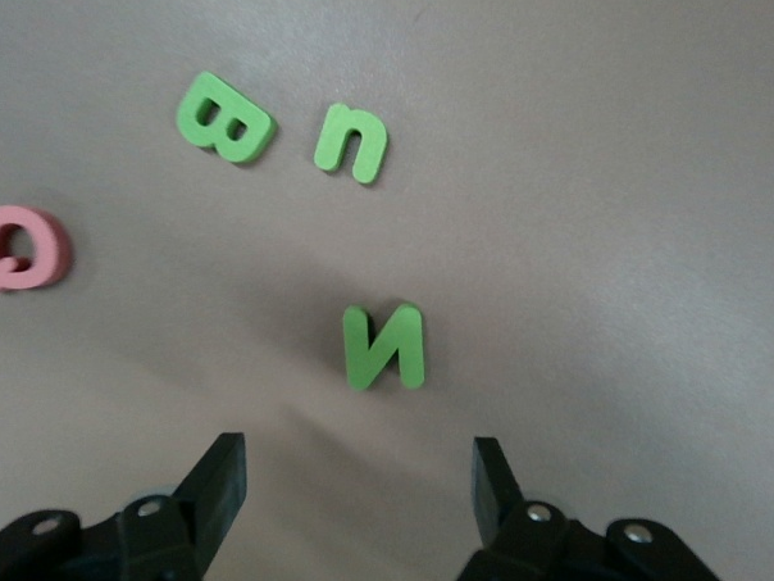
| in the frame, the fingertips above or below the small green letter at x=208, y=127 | below |
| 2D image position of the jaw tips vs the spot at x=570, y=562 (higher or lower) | higher |
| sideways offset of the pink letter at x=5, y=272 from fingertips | left by 0.138 m |
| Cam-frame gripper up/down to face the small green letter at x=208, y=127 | up |
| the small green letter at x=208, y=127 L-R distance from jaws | left by 0.055 m |
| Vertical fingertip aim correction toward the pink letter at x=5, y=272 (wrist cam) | up |
